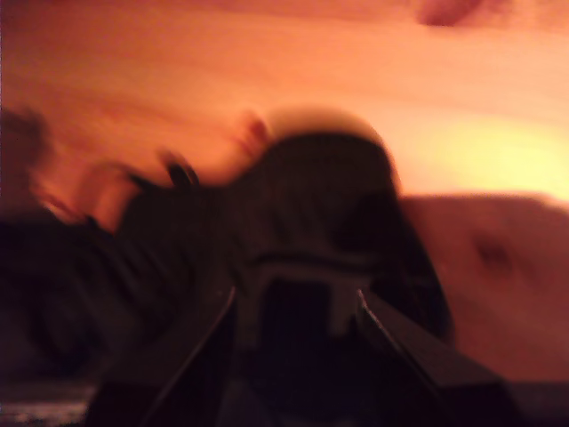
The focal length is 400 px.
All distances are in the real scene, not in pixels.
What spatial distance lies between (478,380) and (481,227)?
14.1cm

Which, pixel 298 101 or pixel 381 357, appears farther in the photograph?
pixel 298 101

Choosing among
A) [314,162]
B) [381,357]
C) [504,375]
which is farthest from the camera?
[314,162]

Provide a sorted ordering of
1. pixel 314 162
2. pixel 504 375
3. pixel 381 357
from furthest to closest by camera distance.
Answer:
pixel 314 162 > pixel 504 375 > pixel 381 357

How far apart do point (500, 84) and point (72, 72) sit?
388 mm

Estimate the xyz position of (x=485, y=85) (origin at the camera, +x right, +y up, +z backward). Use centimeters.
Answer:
(10.3, 6.8, -21.5)

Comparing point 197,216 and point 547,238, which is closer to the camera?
point 547,238

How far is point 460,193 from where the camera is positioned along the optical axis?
0.21 meters

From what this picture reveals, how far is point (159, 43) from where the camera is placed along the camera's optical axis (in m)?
0.35

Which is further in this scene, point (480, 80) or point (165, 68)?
point (165, 68)

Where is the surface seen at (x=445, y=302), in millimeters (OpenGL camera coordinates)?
(77, -44, -202)

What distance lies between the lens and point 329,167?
0.816 ft

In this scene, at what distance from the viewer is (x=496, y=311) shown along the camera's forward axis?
19.1 cm

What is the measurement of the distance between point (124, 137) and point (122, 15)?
0.434ft

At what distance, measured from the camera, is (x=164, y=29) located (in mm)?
352

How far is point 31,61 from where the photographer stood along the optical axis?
0.45 metres

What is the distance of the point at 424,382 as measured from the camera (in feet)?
0.27

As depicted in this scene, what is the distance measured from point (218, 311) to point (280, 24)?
24.4 cm

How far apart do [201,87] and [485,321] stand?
252 millimetres

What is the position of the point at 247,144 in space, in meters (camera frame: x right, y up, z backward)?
(-0.030, 0.048, -0.282)

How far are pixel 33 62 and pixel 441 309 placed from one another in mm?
488

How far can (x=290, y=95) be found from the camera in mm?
274

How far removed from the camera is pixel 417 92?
0.23 metres
